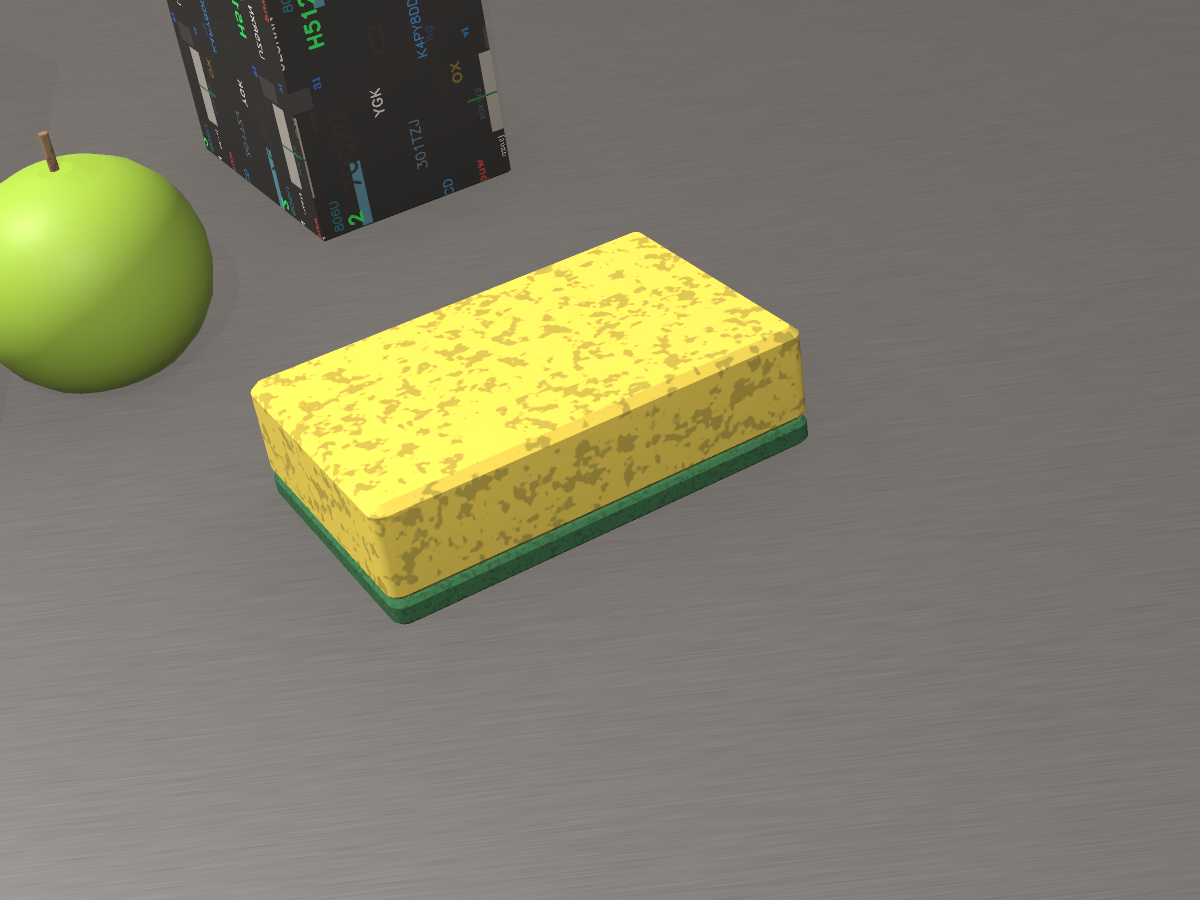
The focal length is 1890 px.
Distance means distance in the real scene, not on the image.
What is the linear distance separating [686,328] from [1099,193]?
15.7 centimetres

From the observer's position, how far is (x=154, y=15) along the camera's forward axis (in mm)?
763

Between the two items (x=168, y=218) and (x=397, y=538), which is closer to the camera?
(x=397, y=538)

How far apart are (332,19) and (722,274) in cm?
13.4

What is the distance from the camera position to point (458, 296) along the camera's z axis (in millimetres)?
523

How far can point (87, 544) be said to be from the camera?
44.4 centimetres

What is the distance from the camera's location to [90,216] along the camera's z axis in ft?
1.539

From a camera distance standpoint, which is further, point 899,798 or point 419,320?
point 419,320

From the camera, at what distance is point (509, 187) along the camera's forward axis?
1.898 feet

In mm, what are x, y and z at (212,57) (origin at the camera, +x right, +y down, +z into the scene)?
(-121, -122, 588)

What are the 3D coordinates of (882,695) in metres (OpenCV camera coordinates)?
(0.054, 0.047, 0.362)

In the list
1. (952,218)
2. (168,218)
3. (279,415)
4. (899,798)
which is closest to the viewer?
(899,798)

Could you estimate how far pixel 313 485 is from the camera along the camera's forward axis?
0.416 metres

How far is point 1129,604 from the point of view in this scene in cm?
37.5

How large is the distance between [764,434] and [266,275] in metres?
0.185

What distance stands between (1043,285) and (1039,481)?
0.088m

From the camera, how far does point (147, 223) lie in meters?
0.475
